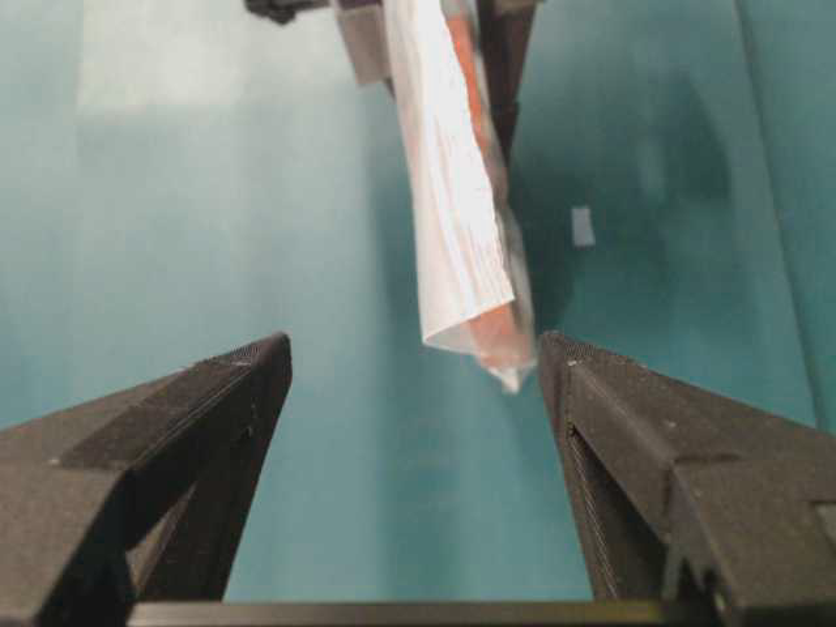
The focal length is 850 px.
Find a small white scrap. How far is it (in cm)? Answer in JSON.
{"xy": [583, 226], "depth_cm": 39.1}
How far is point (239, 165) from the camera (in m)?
0.429
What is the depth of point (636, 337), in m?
0.376
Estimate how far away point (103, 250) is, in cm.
43.1
